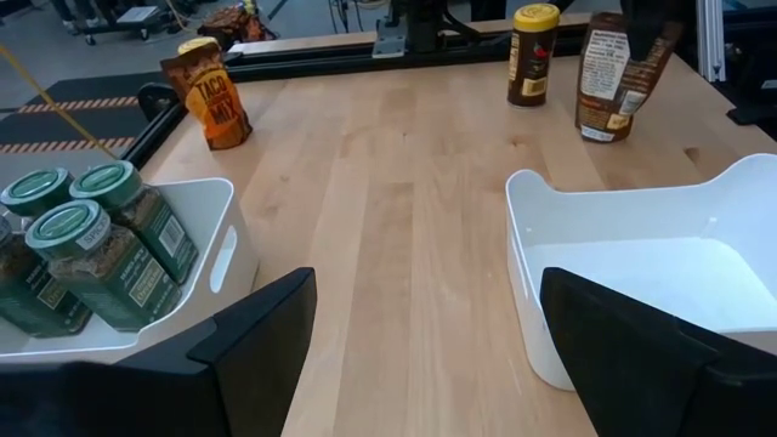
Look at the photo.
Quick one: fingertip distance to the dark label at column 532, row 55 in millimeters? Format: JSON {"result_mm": 426}
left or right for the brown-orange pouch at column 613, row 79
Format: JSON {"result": "right"}
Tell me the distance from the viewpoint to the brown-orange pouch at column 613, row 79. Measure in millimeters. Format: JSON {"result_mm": 384}
